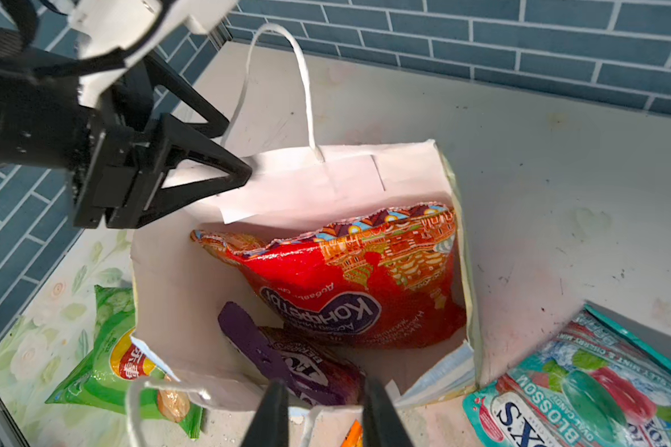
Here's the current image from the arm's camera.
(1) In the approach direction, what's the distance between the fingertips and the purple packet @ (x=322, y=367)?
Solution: 17.3 centimetres
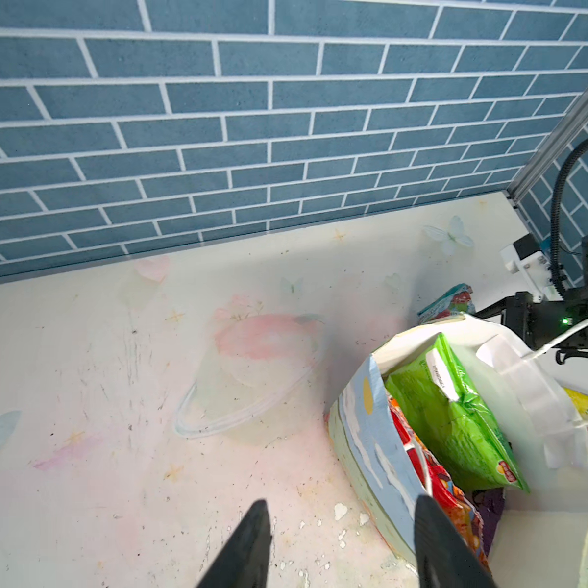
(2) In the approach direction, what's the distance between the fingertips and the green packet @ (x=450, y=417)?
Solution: 20.9 centimetres
